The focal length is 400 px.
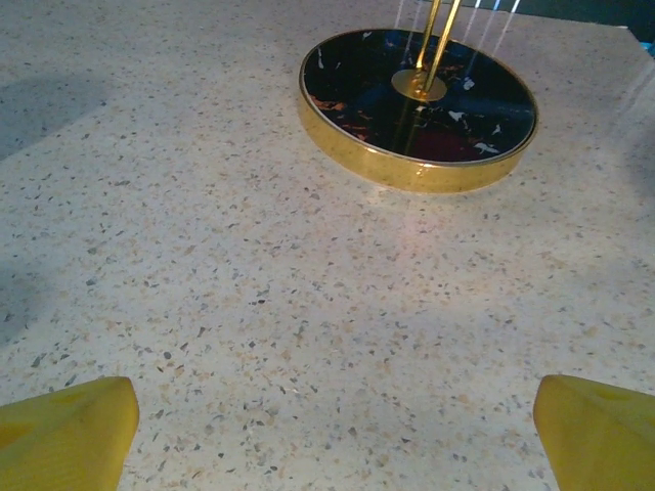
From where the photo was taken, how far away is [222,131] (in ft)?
0.793

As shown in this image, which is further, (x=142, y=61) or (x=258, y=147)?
(x=142, y=61)

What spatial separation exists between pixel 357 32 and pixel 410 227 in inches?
6.72

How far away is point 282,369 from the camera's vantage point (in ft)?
0.521

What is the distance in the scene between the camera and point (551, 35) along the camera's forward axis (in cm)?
37.2

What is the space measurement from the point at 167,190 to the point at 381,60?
166 mm

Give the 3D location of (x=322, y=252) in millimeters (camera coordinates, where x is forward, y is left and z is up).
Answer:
(195, 3, -1)

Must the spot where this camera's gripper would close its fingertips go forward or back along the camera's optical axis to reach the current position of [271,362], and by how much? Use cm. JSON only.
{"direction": "forward", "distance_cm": 6.7}

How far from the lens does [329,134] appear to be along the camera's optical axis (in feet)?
0.747

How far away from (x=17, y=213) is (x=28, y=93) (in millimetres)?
103

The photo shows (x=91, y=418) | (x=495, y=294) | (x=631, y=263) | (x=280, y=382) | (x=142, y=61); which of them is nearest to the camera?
(x=91, y=418)

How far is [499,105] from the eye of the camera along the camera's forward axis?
0.253m

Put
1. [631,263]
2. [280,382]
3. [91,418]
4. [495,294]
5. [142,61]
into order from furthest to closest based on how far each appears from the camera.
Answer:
[142,61]
[631,263]
[495,294]
[280,382]
[91,418]

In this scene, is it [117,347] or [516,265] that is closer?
[117,347]

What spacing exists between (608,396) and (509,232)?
15.0cm

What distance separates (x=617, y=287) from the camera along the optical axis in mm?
200

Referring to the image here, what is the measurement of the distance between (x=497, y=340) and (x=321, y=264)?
8.6cm

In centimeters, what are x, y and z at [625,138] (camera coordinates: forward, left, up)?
(28.1, -21.0, 7.9)

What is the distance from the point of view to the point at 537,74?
1.065 feet

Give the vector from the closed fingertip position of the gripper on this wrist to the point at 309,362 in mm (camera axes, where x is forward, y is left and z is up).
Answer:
(68, 9, -11)

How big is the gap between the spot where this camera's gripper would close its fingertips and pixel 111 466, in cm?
5.0

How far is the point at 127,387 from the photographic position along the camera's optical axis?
0.297 feet

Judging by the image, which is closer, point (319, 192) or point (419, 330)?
point (419, 330)

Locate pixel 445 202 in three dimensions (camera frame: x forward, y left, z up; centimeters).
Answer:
(22.5, -6.5, 2.7)

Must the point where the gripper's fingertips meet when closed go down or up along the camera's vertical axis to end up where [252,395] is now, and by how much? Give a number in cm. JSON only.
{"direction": "down", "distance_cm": 2.1}

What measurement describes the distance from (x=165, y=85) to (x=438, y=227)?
20.0cm

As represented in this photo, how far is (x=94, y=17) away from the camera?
0.309 metres
